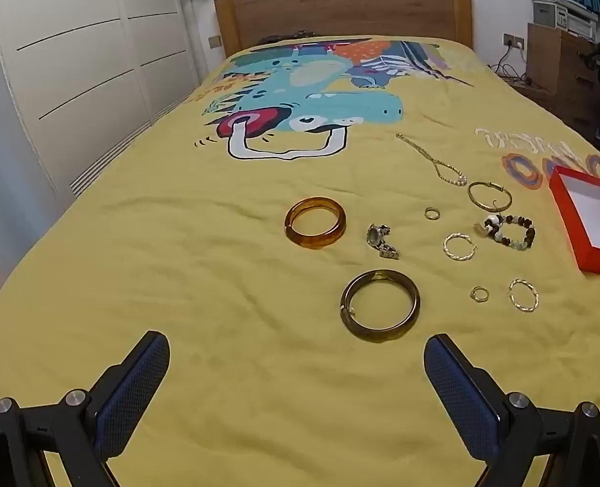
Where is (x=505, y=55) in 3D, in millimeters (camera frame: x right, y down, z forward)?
(1342, -1229, 1310)

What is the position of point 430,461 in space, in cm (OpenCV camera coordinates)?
(9.7, 16.0, 16.1)

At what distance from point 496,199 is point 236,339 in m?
0.383

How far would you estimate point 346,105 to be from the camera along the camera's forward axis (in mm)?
690

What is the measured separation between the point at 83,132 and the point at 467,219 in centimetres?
128.2

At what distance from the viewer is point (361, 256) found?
322mm

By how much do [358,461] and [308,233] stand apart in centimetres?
25.3

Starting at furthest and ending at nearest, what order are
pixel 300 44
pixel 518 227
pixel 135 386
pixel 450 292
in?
pixel 300 44
pixel 518 227
pixel 450 292
pixel 135 386

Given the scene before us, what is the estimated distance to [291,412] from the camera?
214 mm

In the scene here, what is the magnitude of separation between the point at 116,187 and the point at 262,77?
2.580 ft

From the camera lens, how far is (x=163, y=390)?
23.9cm

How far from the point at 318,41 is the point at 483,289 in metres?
1.490

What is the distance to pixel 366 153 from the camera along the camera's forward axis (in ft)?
1.583

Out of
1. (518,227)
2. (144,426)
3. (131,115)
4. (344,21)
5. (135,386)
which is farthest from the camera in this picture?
(344,21)

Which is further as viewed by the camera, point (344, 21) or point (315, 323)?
point (344, 21)

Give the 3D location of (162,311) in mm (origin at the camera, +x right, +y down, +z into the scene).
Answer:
(-156, 77, 308)

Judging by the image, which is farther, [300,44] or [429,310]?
[300,44]

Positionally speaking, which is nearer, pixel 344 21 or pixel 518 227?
pixel 518 227

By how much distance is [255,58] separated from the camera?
4.276 feet

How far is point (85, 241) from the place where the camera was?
45.0cm

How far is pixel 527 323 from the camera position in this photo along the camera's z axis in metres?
0.220

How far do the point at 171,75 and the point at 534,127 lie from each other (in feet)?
5.899

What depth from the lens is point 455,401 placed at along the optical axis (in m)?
0.077
